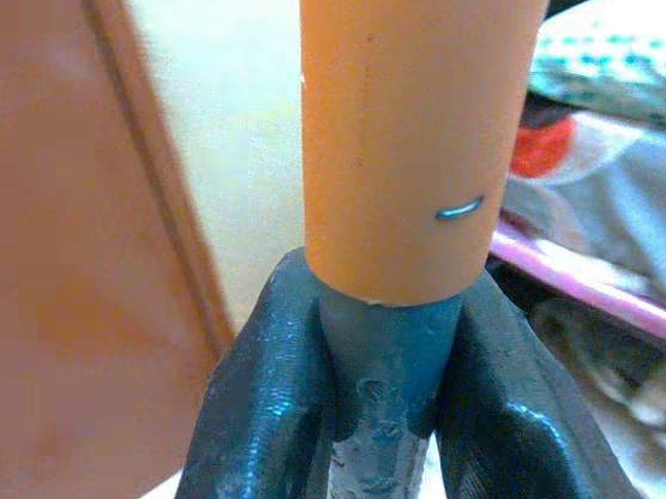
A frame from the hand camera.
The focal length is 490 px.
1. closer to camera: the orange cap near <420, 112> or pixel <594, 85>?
The orange cap near <420, 112> is closest.
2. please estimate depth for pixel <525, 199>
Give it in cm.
About 78.0cm.
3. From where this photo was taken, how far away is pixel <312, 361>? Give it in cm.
About 6.4cm.
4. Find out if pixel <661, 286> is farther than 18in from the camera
Yes.
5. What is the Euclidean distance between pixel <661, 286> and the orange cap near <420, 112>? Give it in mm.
It's about 736mm.
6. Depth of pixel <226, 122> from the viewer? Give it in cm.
Its depth is about 66.5cm.
